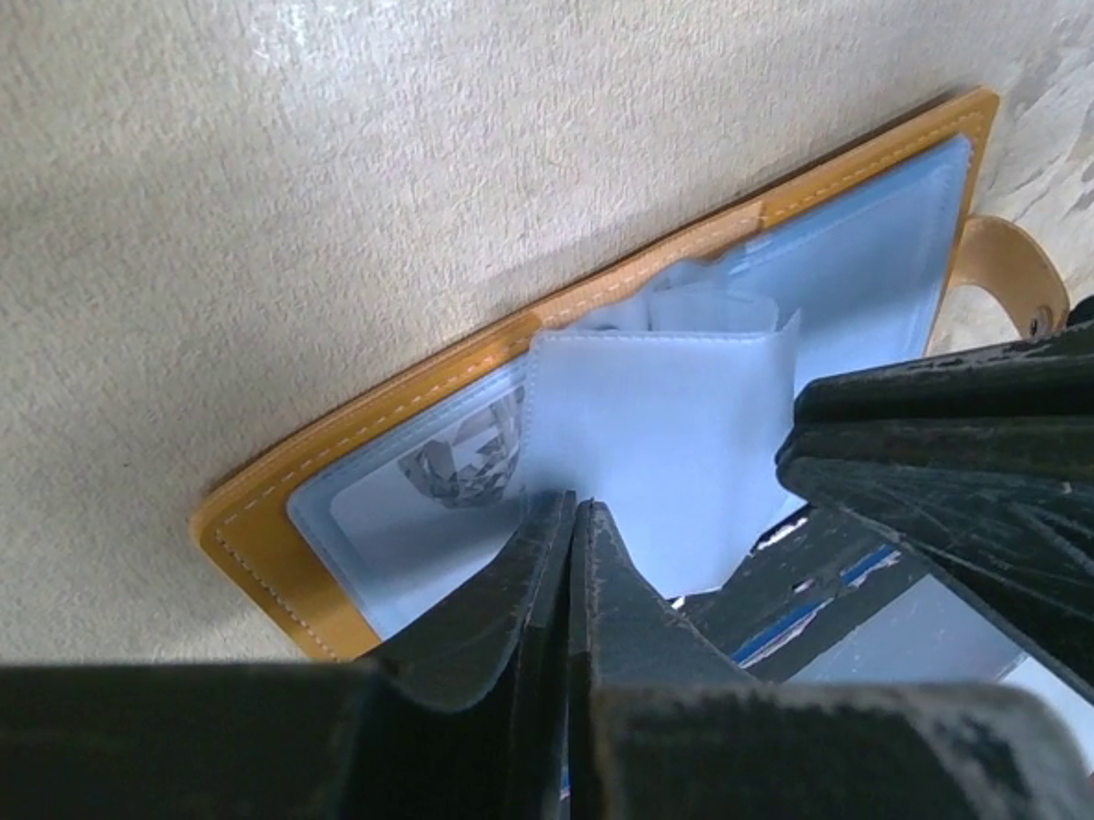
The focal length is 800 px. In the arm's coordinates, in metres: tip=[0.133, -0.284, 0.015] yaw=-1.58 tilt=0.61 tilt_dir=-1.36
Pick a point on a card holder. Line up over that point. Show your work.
Card holder: at (297, 578)
Where the gripper would land: (546, 479)
Error right in the picture ≈ -0.048 m
Error up in the picture ≈ 0.014 m (as if seen from straight overhead; perspective puts the point's pixel below the landing spot)
Picture right, in the arm's axes = (cos(yaw), sin(yaw)) = (cos(-1.58), sin(-1.58)) = (-0.009, -1.000)
Picture up, in the arm's axes = (-sin(yaw), cos(yaw)) = (1.000, -0.009)
Move = error right × picture right + error up × picture up = -0.048 × (-0.009, -1.000) + 0.014 × (1.000, -0.009) = (0.014, 0.048) m
Goal = tip + move = (0.133, -0.284) + (0.014, 0.048) = (0.147, -0.236) m
Length of the move = √(0.014² + 0.048²) = 0.050 m
Lined up to begin with (within 0.02 m)? 0.050 ≥ 0.02, so no
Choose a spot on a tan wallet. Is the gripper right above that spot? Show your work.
Tan wallet: at (243, 532)
Where the gripper would land: (546, 479)
Error right in the picture ≈ -0.052 m
Error up in the picture ≈ 0.026 m (as if seen from straight overhead; perspective puts the point's pixel below the landing spot)
Picture right, in the arm's axes = (cos(yaw), sin(yaw)) = (cos(-1.58), sin(-1.58)) = (-0.009, -1.000)
Picture up, in the arm's axes = (-sin(yaw), cos(yaw)) = (1.000, -0.009)
Move = error right × picture right + error up × picture up = -0.052 × (-0.009, -1.000) + 0.026 × (1.000, -0.009) = (0.026, 0.052) m
Goal = tip + move = (0.133, -0.284) + (0.026, 0.052) = (0.159, -0.232) m
Length of the move = √(0.026² + 0.052²) = 0.058 m
Lined up (within 0.02 m)? 0.058 ≥ 0.02, so no
